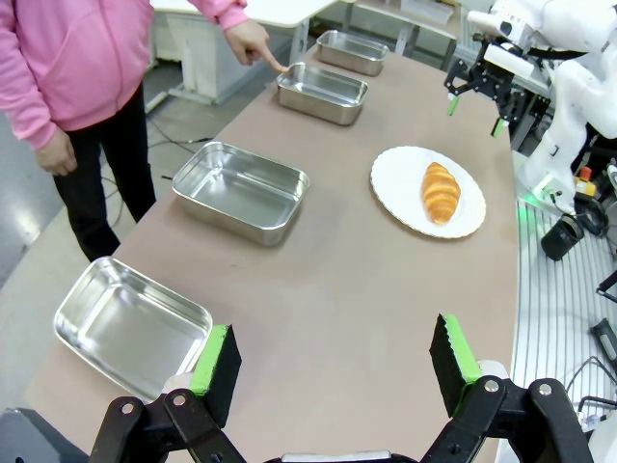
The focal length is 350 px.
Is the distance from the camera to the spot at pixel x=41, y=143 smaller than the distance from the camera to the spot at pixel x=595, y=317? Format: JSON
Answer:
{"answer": true}
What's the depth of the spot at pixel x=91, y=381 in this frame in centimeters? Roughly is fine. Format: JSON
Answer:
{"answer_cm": 35}
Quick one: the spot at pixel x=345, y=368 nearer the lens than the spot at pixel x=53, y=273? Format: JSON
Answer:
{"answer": true}
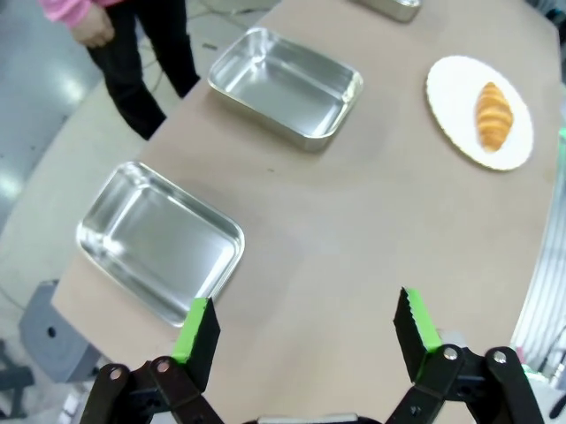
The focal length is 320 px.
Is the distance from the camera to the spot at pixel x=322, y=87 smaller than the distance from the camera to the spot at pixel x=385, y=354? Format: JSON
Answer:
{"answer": false}
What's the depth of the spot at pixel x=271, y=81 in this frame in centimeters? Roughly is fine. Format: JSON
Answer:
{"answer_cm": 44}
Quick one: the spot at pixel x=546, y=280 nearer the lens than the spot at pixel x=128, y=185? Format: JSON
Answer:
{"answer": false}
